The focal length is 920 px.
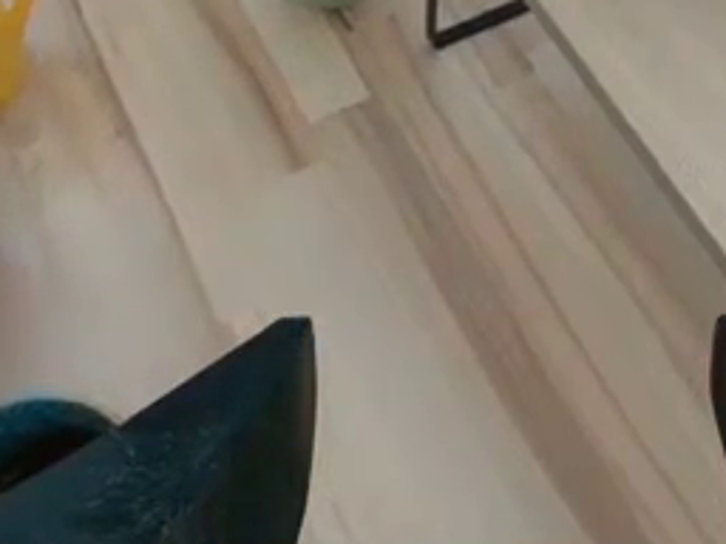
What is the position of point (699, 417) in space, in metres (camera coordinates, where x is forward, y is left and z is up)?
(0.460, -0.170, -0.074)

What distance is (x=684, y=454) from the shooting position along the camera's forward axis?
0.453 m

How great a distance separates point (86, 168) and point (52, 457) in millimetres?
196

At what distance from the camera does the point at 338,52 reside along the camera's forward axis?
568 mm

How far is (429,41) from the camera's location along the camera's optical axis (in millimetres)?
564

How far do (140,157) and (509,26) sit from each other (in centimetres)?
23.9

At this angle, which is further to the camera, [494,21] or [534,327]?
[494,21]

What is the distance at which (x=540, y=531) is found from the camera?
1.465 ft

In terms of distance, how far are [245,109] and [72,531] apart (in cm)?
51.0

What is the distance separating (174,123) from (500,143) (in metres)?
0.195

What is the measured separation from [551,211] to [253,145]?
0.584 feet

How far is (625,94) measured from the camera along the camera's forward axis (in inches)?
14.55

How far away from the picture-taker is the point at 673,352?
47.4 centimetres

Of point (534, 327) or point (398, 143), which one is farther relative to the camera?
point (398, 143)

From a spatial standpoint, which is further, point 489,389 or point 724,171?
point 489,389

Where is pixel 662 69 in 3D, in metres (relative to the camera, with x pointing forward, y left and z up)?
(0.373, -0.126, 0.085)

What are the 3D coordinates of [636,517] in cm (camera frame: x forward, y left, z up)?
(44.4, -13.2, -11.8)

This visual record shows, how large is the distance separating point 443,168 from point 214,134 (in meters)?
0.138

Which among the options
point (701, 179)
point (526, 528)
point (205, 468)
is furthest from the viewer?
point (526, 528)

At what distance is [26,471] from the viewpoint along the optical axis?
0.415m

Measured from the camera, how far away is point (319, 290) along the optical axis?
0.506m

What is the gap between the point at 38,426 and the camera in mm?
390

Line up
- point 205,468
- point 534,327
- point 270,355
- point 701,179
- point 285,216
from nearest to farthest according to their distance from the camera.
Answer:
point 205,468 < point 270,355 < point 701,179 < point 534,327 < point 285,216
